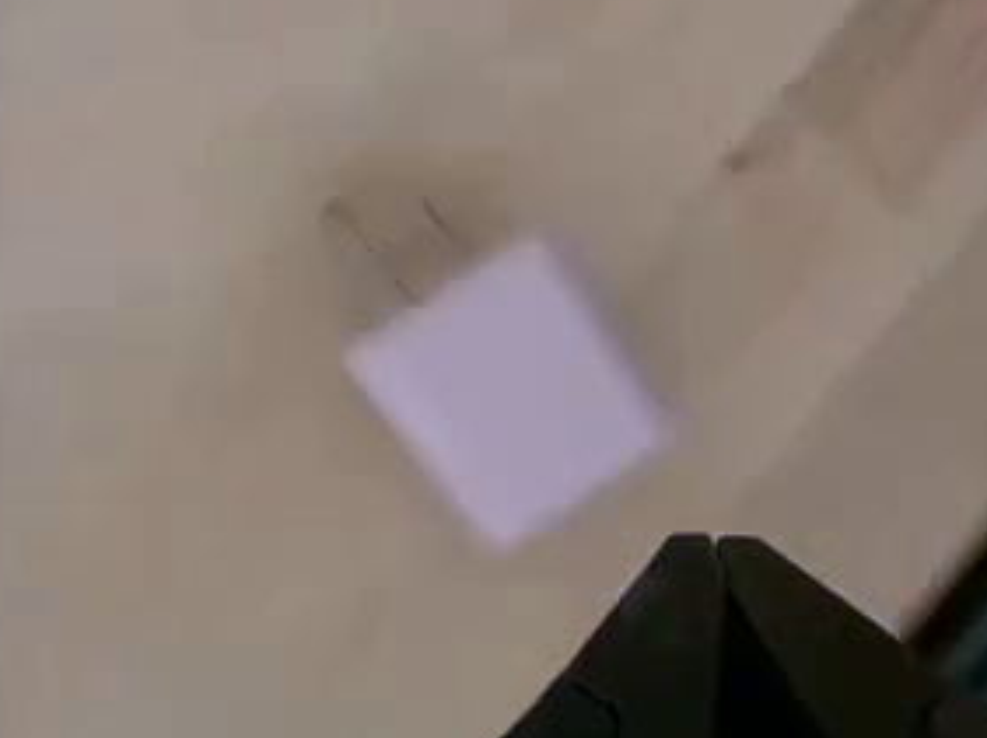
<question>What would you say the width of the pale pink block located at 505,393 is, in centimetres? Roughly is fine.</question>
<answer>4 cm or so.</answer>
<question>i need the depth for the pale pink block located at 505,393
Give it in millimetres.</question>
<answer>Roughly 186 mm from the viewpoint.</answer>
